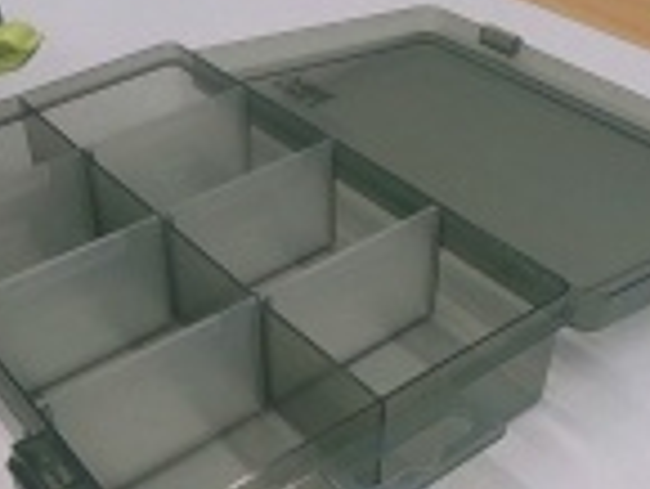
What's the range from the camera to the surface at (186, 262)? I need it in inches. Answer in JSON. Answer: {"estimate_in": 11.0}
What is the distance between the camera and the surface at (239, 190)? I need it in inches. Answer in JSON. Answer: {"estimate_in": 11.7}
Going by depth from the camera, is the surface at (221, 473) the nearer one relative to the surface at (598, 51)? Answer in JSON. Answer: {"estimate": true}
